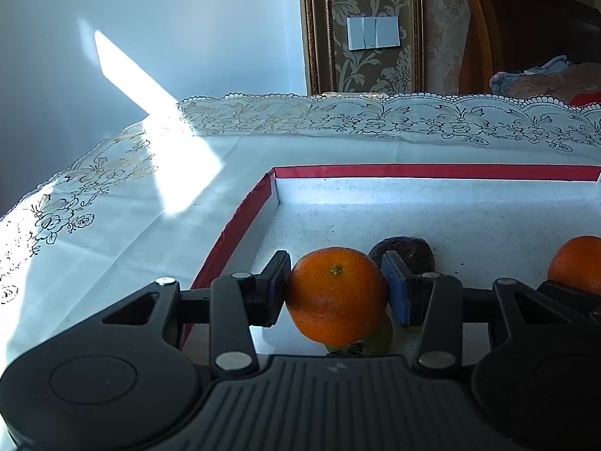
The physical width of the orange at column 336, row 288 comes out to four centimetres.
